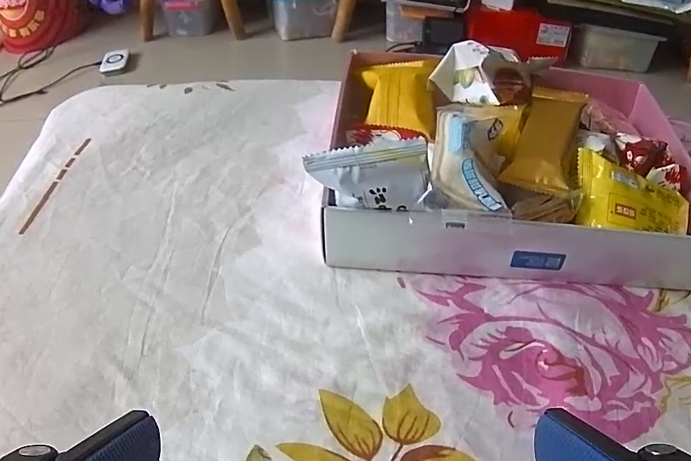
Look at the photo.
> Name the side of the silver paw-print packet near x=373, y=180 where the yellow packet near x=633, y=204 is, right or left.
right
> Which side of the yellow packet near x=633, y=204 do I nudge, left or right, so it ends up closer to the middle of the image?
right
